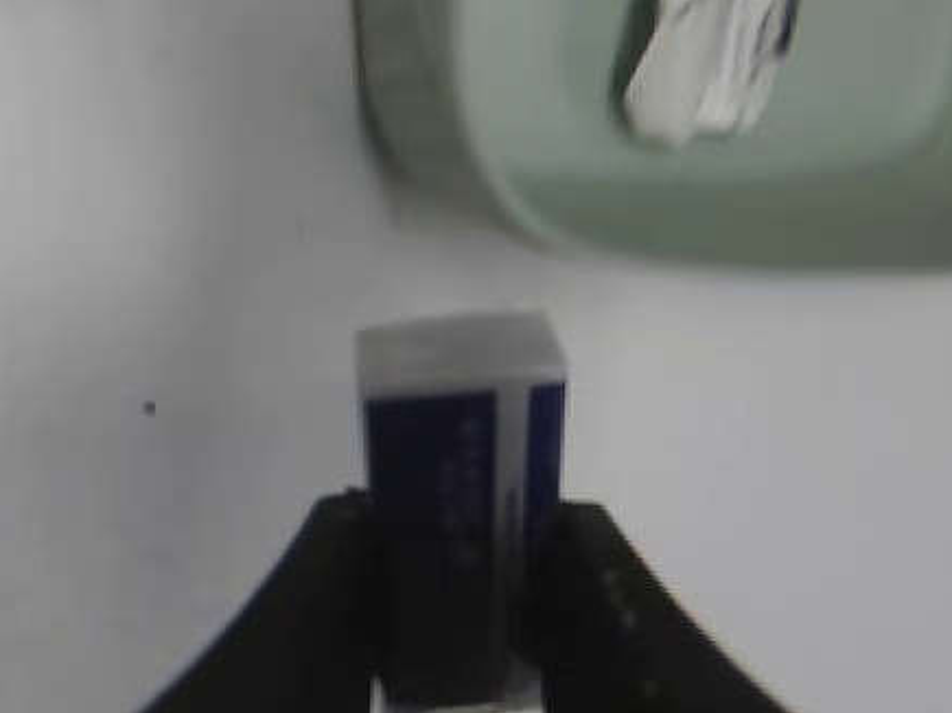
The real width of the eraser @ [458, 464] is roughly 17 millimeters.
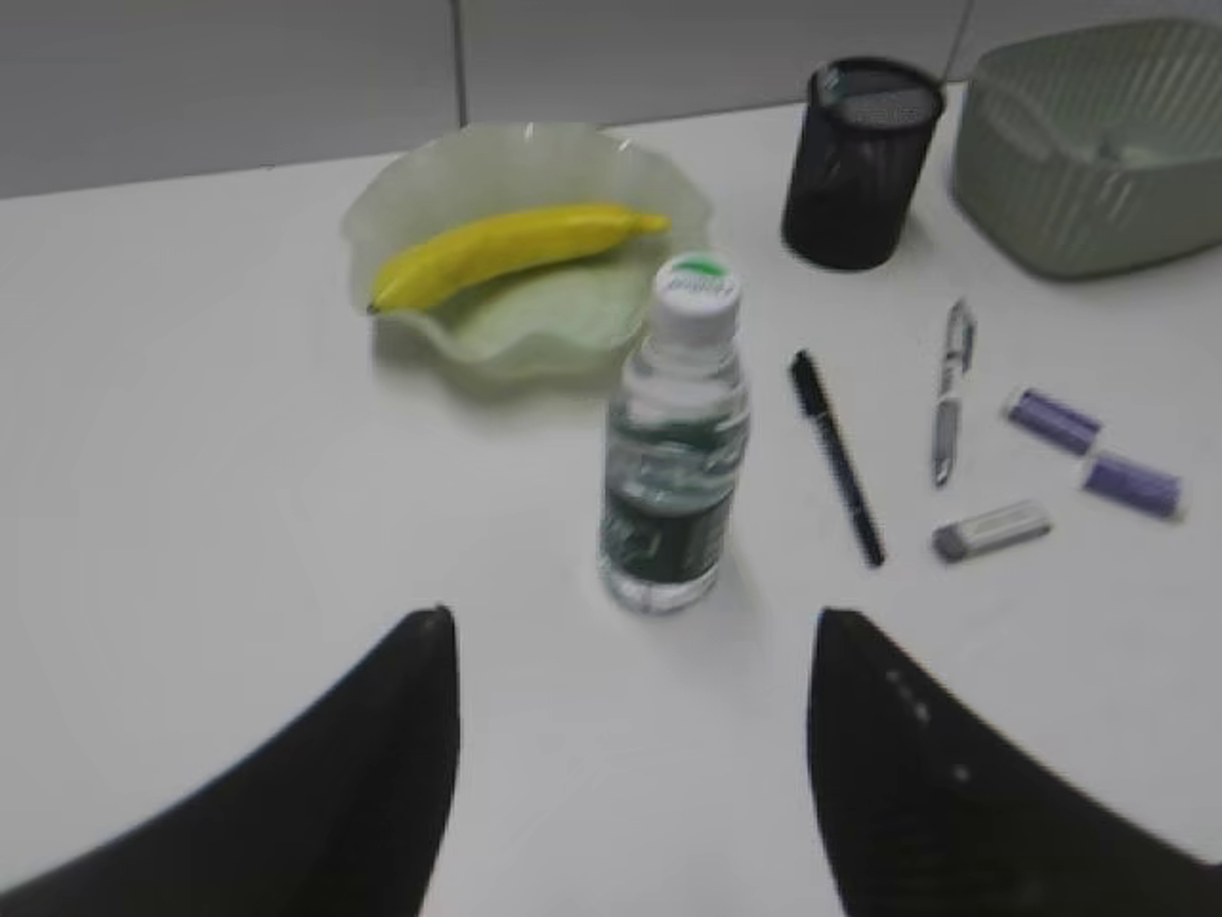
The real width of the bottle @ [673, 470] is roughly 56 millimeters.
